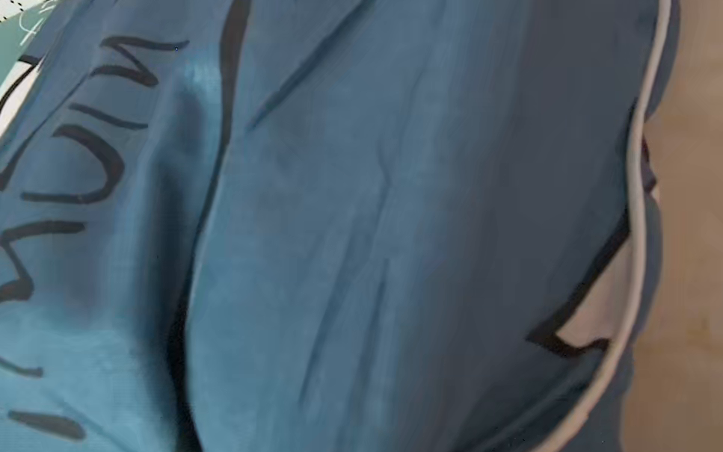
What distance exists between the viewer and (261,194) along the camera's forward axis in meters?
0.107

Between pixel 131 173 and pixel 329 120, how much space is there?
0.176 feet

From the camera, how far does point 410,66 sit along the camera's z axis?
0.122 metres

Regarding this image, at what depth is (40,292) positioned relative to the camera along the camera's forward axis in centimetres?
10.6

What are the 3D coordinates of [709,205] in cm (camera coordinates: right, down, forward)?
(14.8, -0.7, 23.9)

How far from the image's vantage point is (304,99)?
12.3 cm

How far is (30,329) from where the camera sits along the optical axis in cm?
10.1

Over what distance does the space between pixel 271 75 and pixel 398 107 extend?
0.035 meters

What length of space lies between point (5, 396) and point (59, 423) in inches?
0.65

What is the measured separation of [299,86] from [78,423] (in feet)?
0.289

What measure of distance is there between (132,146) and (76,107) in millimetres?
35

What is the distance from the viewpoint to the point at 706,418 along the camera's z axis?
20.1cm

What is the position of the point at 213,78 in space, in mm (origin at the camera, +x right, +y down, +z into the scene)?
(-41, -38, 138)

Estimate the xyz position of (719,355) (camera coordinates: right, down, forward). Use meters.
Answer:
(0.137, 0.048, 0.210)

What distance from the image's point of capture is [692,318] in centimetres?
21.9

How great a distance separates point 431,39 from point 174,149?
6.7 centimetres

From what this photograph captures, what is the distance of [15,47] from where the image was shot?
470 mm

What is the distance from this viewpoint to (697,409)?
20.4cm
